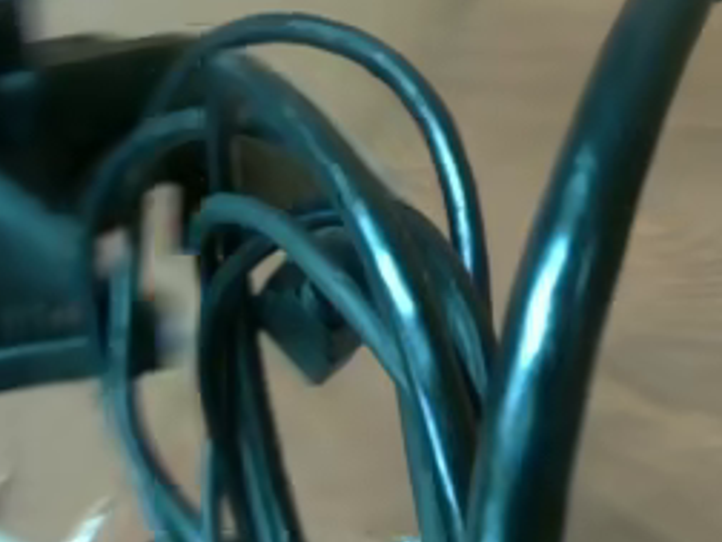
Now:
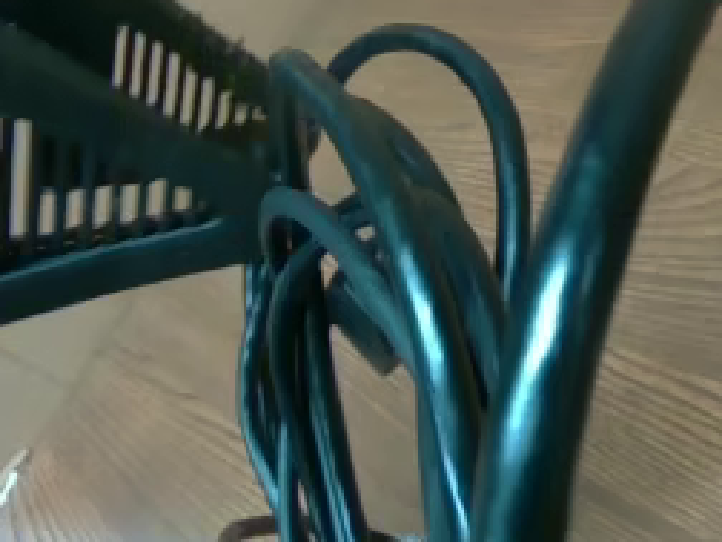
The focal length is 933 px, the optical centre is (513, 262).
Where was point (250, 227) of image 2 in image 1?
moved
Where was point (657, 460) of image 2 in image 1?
[712, 515]
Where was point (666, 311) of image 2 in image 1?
out of view
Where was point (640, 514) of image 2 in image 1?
out of view
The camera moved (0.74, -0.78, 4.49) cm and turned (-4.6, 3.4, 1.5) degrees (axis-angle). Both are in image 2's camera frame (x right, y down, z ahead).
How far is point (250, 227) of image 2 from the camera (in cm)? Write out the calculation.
In image 1: it moved, so can't triangulate
Depth by eye ≈ 18.7 cm
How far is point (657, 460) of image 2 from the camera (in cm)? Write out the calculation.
In image 1: (712, 515)
Lens distortion: small
With the camera's turn undone = (712, 515) rotated by (4.6, -3.4, -1.5) degrees = (657, 429)
Shift in y = 429 - 460 = -31 px
Pixels from centre = 429 - 262 = 167 px
Depth = (focal length × move down - pixels from centre × move ahead) / shift = (933 × (-0.78) - 167 × 4.49) / (-31) = (-727.74 - 749.83) / (-31) = -1477.57 / (-31) = 47.7 cm
